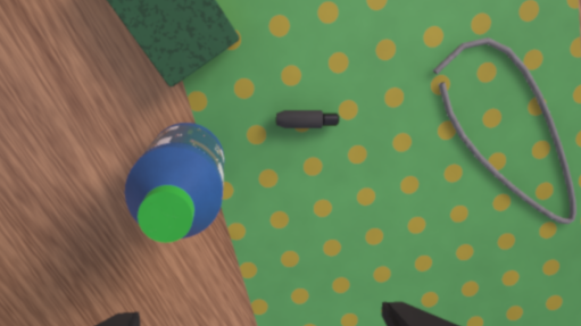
I need the approach-axis distance from the fingertips to the sponge at (x=163, y=1).
about 7.8 inches
The sponge at (x=163, y=1) sideways from the fingers: how far?
left by 2.4 inches
Determine if the plug at (x=306, y=118) is positioned left of the end effector.
nope
Please estimate the fingertips' distance from the bottle at (x=176, y=183).
about 4.5 inches
do i go right to grab the spot at (x=554, y=151)?
yep
